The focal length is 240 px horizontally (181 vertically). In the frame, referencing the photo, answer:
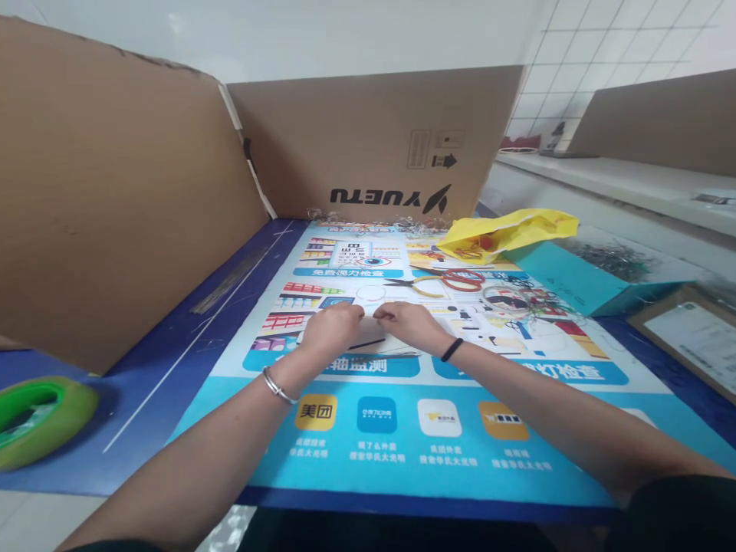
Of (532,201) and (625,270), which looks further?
(532,201)

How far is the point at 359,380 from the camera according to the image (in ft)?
1.07

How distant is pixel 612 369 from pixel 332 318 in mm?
397

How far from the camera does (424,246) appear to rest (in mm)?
669

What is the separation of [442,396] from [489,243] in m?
0.50

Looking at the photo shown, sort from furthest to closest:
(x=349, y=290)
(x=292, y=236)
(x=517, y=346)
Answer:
(x=292, y=236) > (x=349, y=290) > (x=517, y=346)

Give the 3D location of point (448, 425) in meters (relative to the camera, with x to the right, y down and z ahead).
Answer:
(0.091, 0.227, 0.283)

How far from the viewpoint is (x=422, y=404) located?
0.991 ft

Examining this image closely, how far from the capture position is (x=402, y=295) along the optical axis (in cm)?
47.7

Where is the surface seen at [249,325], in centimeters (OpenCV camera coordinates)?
(-20.5, 11.3, 41.1)

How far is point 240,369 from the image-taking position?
34.1cm

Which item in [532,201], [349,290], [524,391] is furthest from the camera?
[532,201]

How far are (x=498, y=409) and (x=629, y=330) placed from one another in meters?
0.31

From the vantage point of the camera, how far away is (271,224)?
0.83 meters

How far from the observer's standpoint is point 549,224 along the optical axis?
1.793 feet

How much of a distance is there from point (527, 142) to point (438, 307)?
45.62 inches

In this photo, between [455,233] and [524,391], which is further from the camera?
[455,233]

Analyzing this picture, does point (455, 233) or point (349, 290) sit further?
point (455, 233)

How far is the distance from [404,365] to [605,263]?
1.489 ft

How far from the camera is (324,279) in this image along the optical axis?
20.72 inches

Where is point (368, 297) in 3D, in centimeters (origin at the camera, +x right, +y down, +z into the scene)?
(-0.2, 5.5, 47.5)

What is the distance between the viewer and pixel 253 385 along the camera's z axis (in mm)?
262

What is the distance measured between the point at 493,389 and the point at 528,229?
0.43 meters
